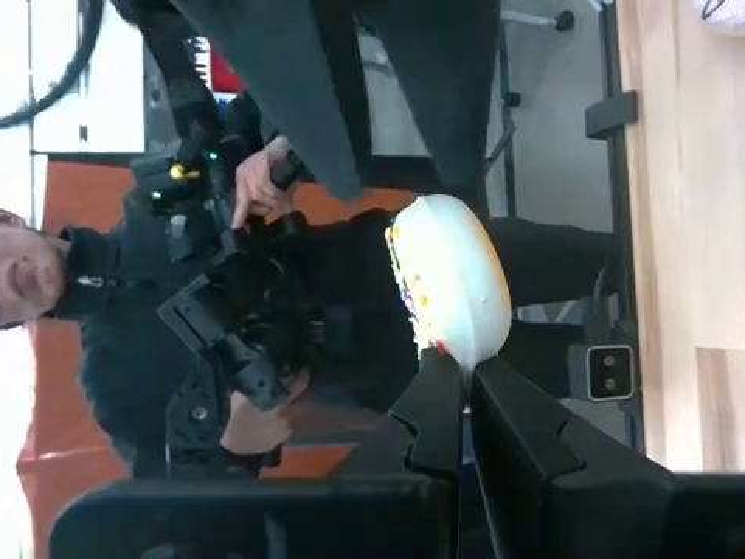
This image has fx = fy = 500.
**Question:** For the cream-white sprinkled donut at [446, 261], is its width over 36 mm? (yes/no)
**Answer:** no

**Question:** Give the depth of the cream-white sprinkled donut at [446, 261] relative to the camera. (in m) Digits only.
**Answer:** 0.098

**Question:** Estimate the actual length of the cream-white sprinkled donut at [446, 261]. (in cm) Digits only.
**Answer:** 3.7

